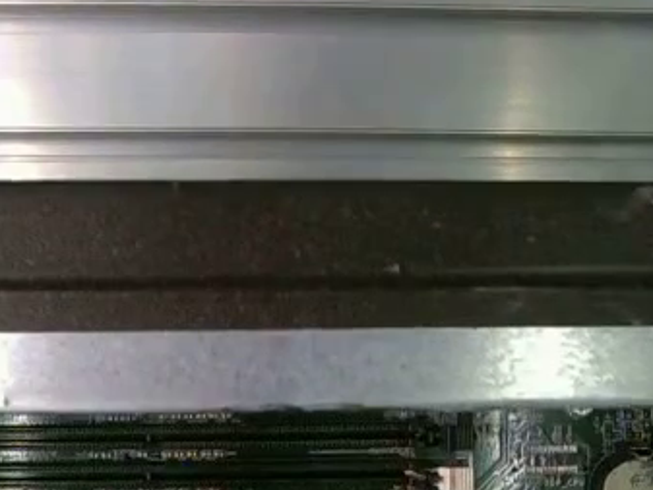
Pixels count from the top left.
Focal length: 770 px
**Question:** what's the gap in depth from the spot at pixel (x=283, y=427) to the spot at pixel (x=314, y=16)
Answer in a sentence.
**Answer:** It's 4.4 centimetres deeper.

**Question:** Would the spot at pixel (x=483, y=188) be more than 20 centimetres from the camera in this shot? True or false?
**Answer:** false

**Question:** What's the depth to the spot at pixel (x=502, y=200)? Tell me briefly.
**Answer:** Approximately 6.4 centimetres.

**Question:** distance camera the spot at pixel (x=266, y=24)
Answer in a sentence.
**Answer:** Its depth is about 24.6 centimetres.

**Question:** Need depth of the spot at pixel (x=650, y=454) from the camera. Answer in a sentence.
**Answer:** It's roughly 20.8 centimetres from the lens.

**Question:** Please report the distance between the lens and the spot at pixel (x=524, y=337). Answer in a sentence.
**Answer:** That's 6.4 centimetres.

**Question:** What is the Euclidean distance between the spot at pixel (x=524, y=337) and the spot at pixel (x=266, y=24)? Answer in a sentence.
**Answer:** I'd say 20.0 centimetres.

